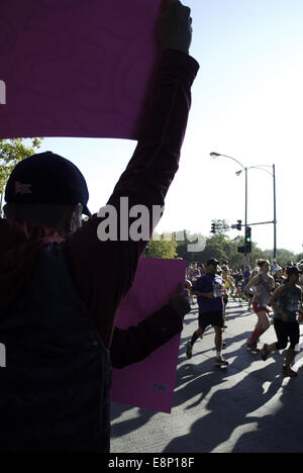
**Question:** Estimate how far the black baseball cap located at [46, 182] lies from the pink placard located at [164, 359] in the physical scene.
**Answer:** 0.76 metres

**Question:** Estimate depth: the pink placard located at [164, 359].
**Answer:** 2.12 metres

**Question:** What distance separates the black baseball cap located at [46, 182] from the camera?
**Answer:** 1.81 metres

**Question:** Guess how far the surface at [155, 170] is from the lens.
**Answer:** 1.64 metres

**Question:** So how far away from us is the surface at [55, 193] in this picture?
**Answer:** 1.80 metres

